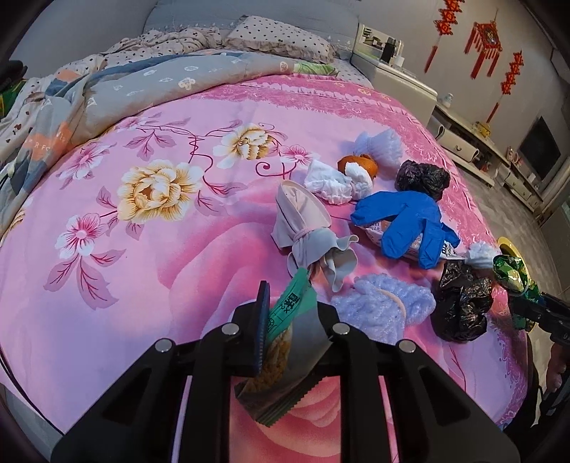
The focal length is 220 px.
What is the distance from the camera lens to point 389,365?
6.2cm

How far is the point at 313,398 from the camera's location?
0.113 m

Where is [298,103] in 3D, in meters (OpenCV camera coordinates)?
(0.028, -0.284, 0.429)

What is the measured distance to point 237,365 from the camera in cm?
6.1

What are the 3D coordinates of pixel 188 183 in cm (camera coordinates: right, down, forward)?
(-11.1, -5.5, 23.0)

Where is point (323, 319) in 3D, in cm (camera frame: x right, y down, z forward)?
(1.5, 3.6, 8.4)

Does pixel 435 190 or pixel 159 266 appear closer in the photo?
pixel 159 266

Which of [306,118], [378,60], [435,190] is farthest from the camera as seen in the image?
[378,60]

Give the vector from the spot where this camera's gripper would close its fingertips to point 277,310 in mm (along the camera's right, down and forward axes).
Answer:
(-3, 0, -40)

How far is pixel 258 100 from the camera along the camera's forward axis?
1.339 ft

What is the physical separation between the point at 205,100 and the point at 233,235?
36.3 centimetres

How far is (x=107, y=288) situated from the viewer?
0.409 ft

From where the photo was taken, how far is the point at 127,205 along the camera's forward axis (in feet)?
0.616

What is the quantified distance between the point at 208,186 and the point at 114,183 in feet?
0.407

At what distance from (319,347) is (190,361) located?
4.6 centimetres

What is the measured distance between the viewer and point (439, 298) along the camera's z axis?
158 millimetres

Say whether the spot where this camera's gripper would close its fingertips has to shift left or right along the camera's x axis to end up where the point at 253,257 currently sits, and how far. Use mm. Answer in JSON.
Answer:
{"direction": "left", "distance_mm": 26}

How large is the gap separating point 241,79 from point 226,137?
0.342 metres

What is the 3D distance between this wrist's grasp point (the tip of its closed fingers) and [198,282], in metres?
0.071

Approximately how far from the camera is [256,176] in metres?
0.253

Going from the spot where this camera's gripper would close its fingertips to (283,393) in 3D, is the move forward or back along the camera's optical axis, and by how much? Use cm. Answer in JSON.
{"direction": "back", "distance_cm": 6.5}

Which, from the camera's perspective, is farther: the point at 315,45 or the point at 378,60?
the point at 378,60

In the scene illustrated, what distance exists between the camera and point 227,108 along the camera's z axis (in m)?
0.365

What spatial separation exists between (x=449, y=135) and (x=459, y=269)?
2.144 meters

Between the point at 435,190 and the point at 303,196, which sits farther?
the point at 435,190

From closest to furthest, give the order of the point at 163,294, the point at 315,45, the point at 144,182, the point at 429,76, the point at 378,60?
1. the point at 163,294
2. the point at 144,182
3. the point at 315,45
4. the point at 378,60
5. the point at 429,76

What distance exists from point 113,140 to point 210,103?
206 millimetres
